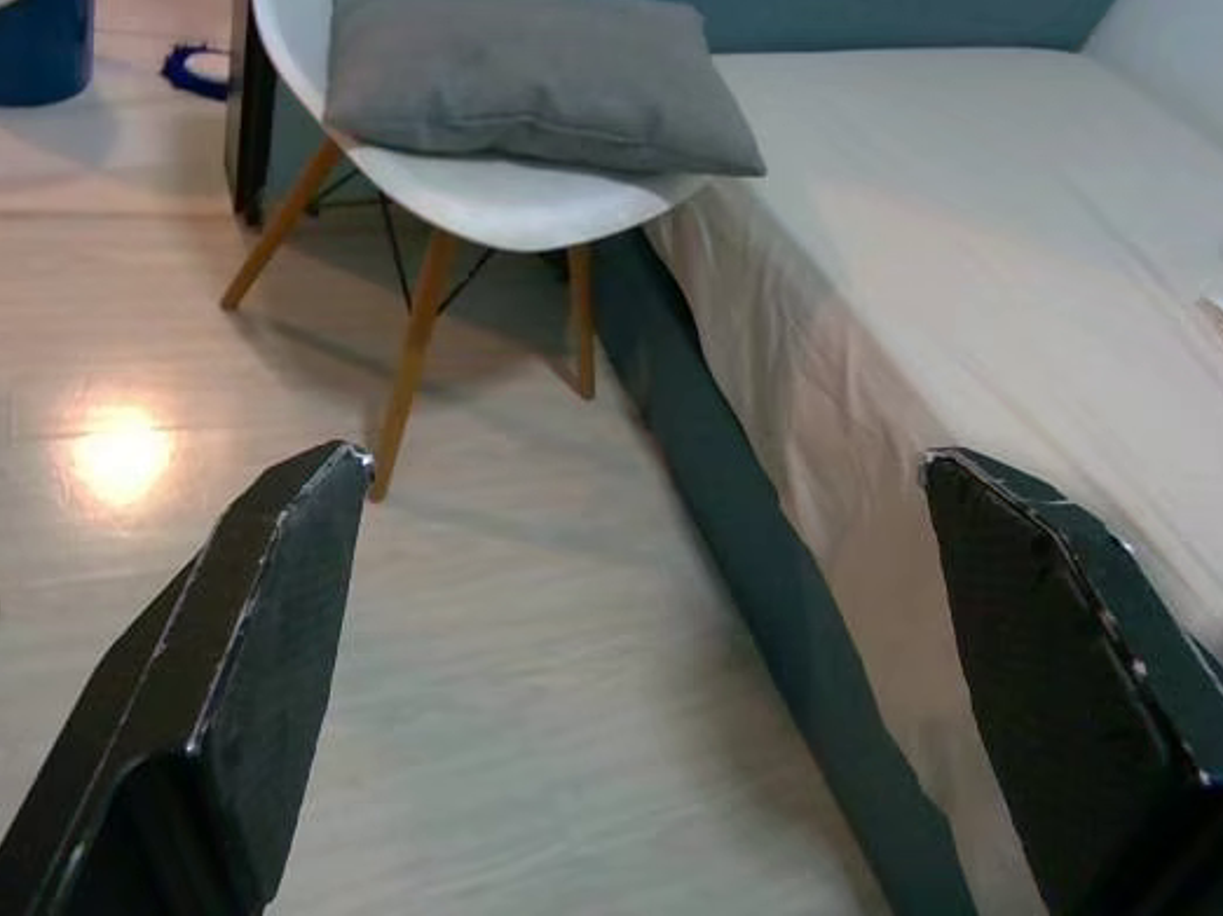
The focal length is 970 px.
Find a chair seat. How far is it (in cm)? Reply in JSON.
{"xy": [500, 202], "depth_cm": 84.1}
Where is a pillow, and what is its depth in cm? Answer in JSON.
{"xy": [448, 66], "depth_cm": 83.1}
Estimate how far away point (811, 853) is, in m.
0.925
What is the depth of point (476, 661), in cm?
96.1
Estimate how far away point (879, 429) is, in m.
0.857
